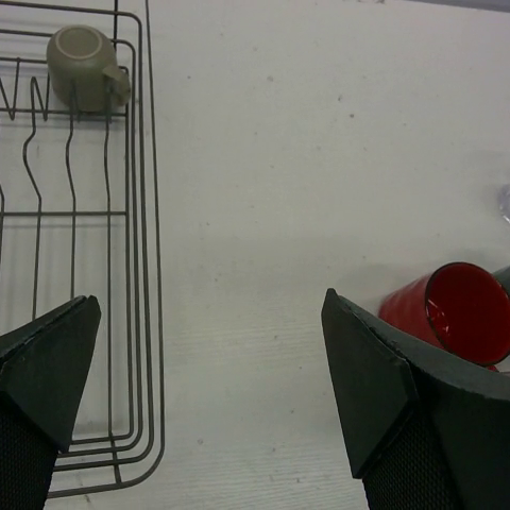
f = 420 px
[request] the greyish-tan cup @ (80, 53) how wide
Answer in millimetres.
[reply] I'd say 61 millimetres.
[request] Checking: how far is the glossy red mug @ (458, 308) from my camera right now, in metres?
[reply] Somewhere near 0.405 metres.
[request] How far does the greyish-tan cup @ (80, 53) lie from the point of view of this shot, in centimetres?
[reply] It's 36.1 centimetres away.
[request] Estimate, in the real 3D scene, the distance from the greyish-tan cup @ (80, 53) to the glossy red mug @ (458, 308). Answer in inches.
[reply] It's about 16.8 inches.
